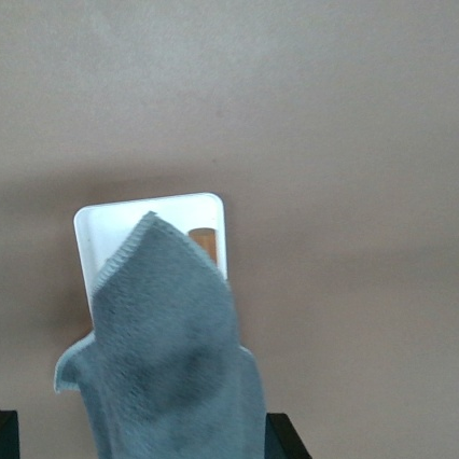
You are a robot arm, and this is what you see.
Measured at the fingertips, my distance to the small white tray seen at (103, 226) is 6 inches.
The camera depth at the grey cloth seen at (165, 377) is 8 inches.
